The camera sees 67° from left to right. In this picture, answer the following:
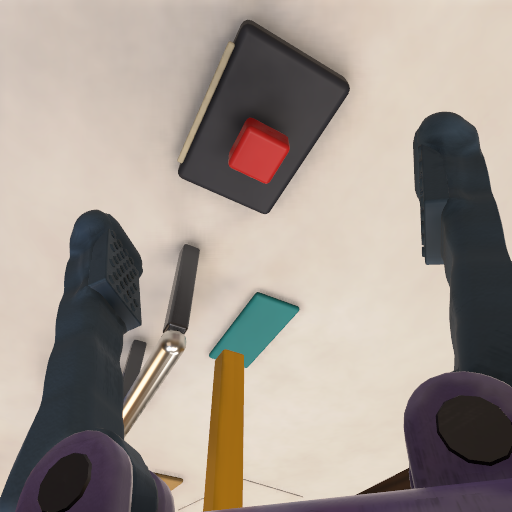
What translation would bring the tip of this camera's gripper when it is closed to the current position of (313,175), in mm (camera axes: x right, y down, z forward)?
(50, -53, 211)

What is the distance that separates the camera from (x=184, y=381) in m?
0.567

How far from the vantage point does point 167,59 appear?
0.282 meters

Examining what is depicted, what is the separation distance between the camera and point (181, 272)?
360 mm

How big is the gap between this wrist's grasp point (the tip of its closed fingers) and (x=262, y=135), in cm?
14.3

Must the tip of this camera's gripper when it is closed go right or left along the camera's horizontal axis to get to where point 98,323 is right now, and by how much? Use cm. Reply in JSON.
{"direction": "left", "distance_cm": 4.4}

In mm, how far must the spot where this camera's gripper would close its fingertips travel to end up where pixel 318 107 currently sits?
183

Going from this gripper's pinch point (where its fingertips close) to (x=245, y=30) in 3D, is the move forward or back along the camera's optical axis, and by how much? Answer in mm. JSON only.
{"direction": "forward", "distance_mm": 119}

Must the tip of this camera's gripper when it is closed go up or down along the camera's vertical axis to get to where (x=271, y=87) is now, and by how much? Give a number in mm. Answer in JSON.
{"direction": "up", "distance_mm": 102}

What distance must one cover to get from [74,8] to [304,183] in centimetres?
21.6

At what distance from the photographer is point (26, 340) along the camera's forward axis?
19.60 inches

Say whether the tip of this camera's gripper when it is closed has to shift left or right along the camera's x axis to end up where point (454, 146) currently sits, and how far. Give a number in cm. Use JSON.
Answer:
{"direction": "right", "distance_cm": 5.2}

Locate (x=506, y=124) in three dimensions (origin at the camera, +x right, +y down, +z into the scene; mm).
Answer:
(208, -109, 317)

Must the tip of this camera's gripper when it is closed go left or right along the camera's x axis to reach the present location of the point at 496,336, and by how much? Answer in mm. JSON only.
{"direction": "right", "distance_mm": 38}

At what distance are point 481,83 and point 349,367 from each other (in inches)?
15.32

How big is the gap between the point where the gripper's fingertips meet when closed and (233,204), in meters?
0.234

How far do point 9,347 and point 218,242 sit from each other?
0.338 metres

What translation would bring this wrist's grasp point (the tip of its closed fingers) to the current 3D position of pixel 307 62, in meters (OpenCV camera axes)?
(0.034, -0.115, 0.133)

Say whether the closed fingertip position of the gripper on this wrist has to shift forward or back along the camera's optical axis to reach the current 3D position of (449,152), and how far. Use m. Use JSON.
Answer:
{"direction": "back", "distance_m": 0.032}

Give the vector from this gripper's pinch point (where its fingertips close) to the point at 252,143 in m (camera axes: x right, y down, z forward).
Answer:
(-0.004, -0.058, 0.131)
